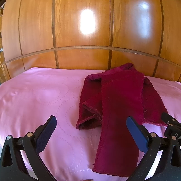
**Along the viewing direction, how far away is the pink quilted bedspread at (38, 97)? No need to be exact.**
32 centimeters

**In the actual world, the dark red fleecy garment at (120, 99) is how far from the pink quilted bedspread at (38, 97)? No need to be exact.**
33 centimeters

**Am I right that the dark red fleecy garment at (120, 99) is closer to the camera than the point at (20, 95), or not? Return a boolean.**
true

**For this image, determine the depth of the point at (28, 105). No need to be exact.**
28 centimeters

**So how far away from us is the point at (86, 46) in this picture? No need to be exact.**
53 centimeters

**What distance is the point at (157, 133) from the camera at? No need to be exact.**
19 centimeters

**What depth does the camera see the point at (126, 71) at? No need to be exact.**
39 centimeters

